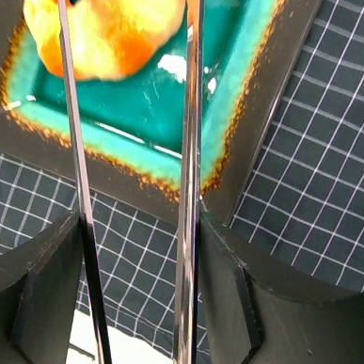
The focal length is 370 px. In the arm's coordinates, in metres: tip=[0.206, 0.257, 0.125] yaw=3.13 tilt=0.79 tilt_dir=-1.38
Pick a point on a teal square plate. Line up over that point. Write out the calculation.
Teal square plate: at (132, 117)
Where the gripper would land: (172, 184)
Offset right in the picture ≈ -0.029 m
Offset up in the picture ≈ 0.047 m
Picture right, in the arm's axes = (cos(yaw), sin(yaw)) = (cos(3.13), sin(3.13)) = (-1.000, 0.012)
Picture up, in the arm's axes = (-sin(yaw), cos(yaw)) = (-0.012, -1.000)
Move = offset right × picture right + offset up × picture up = -0.029 × (-1.000, 0.012) + 0.047 × (-0.012, -1.000) = (0.028, -0.047) m
Target = tip + move = (0.206, 0.257) + (0.028, -0.047) = (0.234, 0.210) m
Length of the move = √(0.028² + (-0.047)²) = 0.055 m
Lined up already (within 0.02 m)? 0.055 ≥ 0.02, so no
